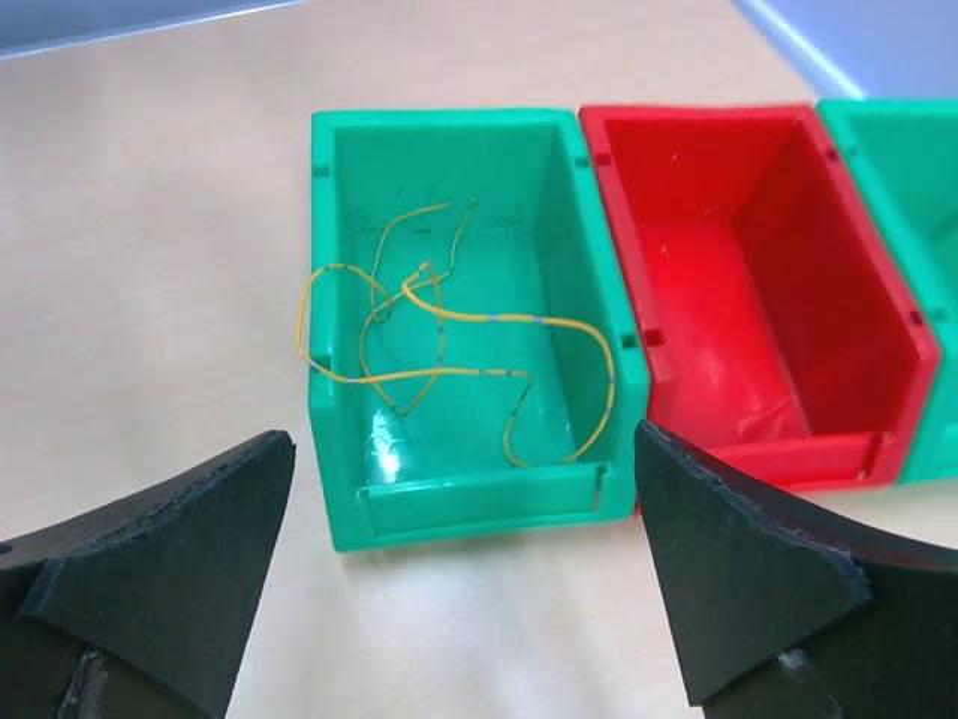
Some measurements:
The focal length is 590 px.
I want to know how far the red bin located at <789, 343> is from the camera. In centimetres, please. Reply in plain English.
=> The range from the camera to the red bin located at <789, 343> is 30.3 cm.
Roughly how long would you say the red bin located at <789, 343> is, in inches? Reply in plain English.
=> The physical length of the red bin located at <789, 343> comes to roughly 7.0 in.
